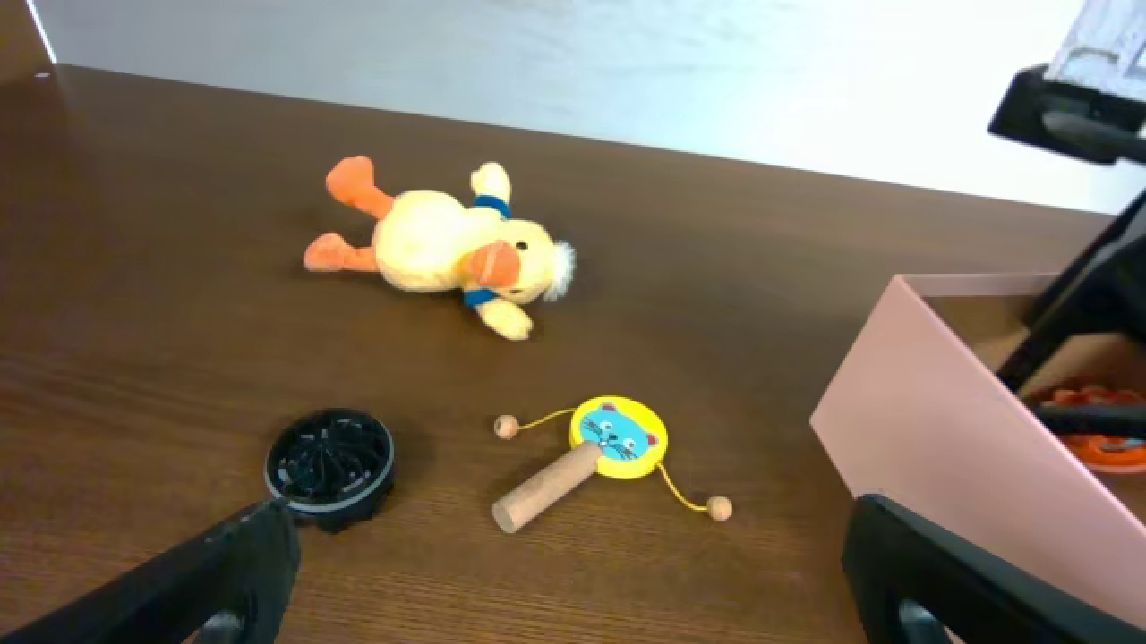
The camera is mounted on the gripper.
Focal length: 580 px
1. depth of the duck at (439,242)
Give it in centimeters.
33.6 cm
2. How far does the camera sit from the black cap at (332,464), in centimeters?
24.2 cm
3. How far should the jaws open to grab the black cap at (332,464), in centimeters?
5.3 cm
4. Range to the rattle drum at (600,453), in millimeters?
278 mm
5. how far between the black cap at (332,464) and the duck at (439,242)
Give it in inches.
5.7 in
